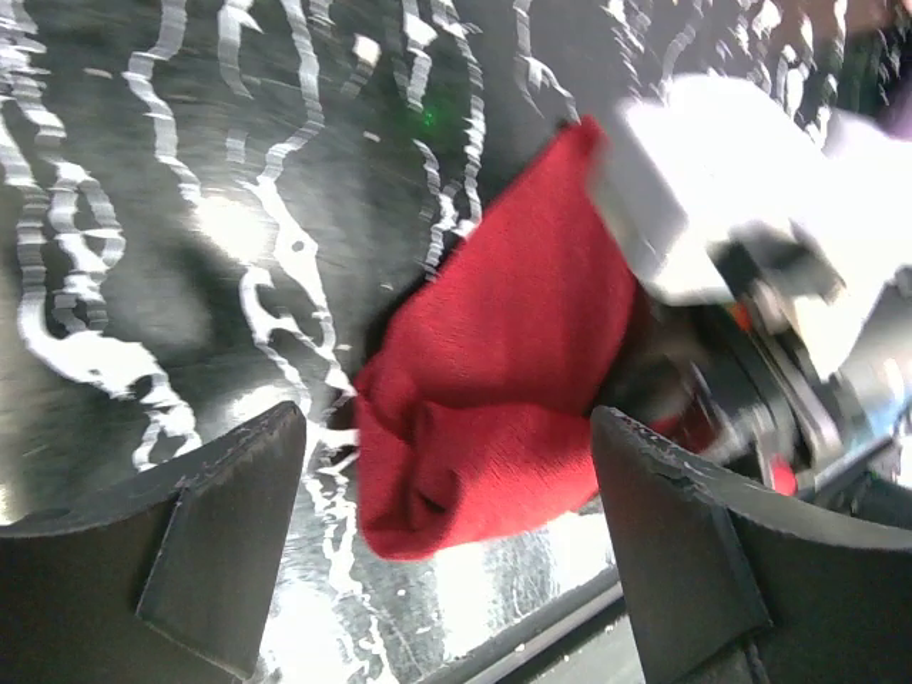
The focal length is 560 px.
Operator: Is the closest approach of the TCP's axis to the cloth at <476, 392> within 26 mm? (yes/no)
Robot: No
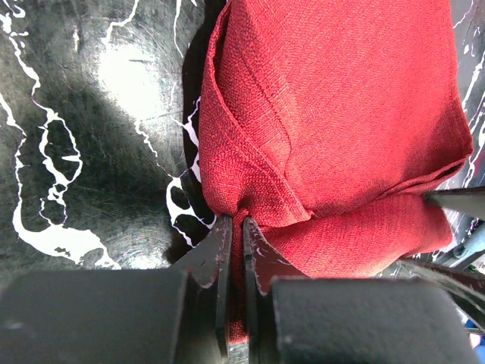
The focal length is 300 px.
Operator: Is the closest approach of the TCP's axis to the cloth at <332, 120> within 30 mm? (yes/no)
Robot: No
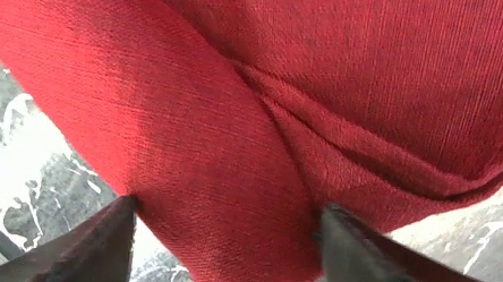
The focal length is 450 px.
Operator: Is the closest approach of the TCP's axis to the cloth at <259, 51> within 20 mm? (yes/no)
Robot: No
